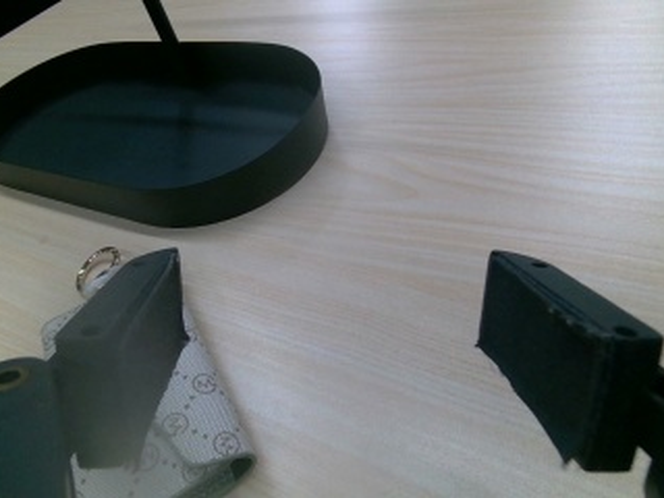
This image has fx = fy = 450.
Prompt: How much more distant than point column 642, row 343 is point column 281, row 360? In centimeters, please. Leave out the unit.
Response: 11.6

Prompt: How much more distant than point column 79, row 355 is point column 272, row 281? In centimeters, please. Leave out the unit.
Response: 14.7

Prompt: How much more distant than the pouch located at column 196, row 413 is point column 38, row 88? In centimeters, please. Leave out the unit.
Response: 22.5

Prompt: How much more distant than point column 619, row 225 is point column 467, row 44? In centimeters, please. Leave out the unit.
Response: 12.1

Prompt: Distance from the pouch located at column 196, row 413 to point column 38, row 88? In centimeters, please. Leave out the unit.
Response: 36.6

